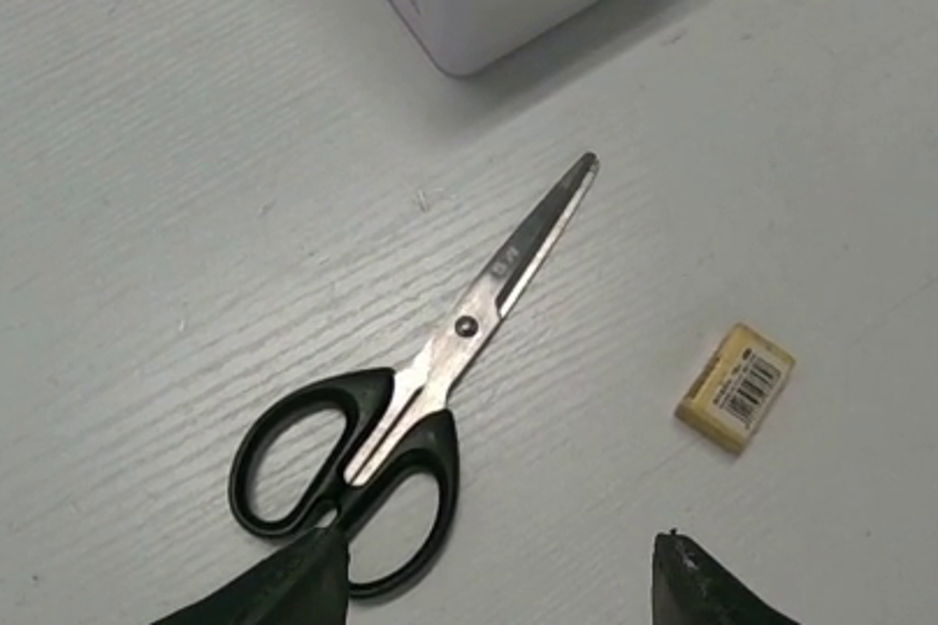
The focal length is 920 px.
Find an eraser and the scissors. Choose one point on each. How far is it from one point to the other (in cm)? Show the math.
Eraser: pixel (734, 393), depth ≈ 27.2 cm
Scissors: pixel (398, 435), depth ≈ 26.9 cm
Offset in the image plane ≈ 10.1 cm
Depth offset = 27.2 - 26.9 = 0.3 cm
Distance = √(offset in the image plane² + depth offset²) = √(10.1² + 0.3²) = 10.1 cm
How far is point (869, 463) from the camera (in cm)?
28.7
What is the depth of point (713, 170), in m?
0.297
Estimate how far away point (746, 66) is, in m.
0.303
